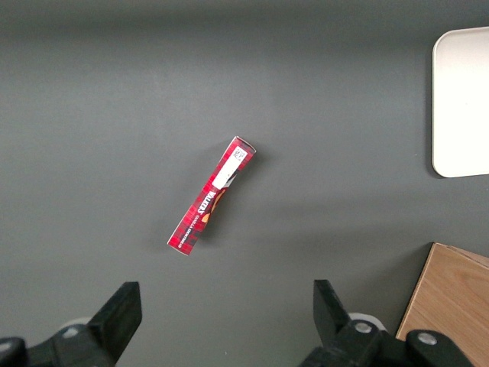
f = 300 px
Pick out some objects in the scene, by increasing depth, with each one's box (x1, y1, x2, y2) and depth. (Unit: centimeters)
- red plaid box: [167, 137, 256, 255], 47.6 cm
- wooden block: [397, 243, 489, 367], 50.8 cm
- white tray: [432, 27, 489, 177], 53.3 cm

